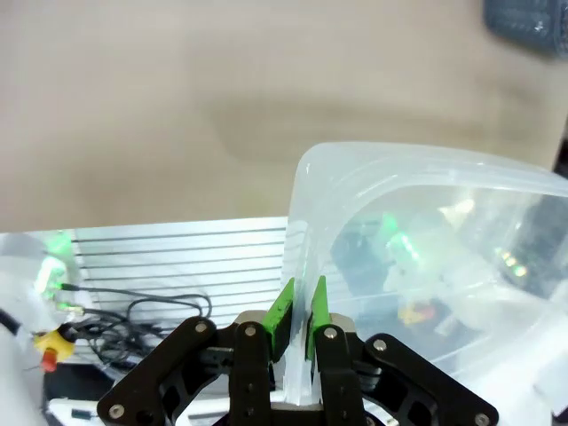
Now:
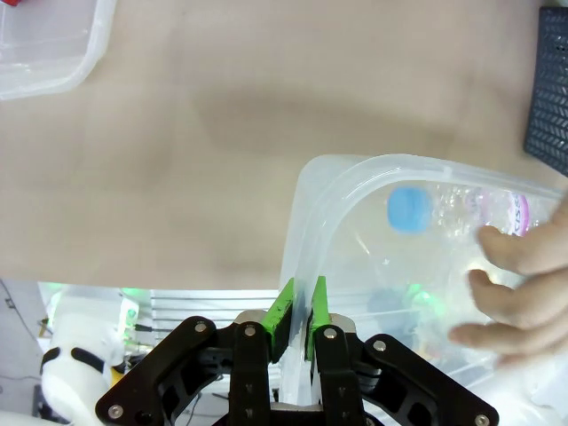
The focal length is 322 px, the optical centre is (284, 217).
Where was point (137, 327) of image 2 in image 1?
[64, 286]
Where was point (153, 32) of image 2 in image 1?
out of view
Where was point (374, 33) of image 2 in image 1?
out of view
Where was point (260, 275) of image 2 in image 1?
[135, 204]
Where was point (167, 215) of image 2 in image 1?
[26, 143]
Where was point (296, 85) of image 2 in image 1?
out of view
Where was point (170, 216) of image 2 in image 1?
[29, 144]
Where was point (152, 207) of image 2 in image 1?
[12, 137]
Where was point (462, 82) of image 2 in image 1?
out of view
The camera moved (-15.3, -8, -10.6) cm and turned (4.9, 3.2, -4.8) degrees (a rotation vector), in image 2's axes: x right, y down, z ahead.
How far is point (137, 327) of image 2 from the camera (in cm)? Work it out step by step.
In image 1: (64, 286)
Lens distortion: too large to triangulate
Estimated depth ≈ 55.2 cm
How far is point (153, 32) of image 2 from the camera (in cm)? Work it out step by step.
In image 1: out of view, so can't triangulate
Estimated depth ≈ 26.6 cm
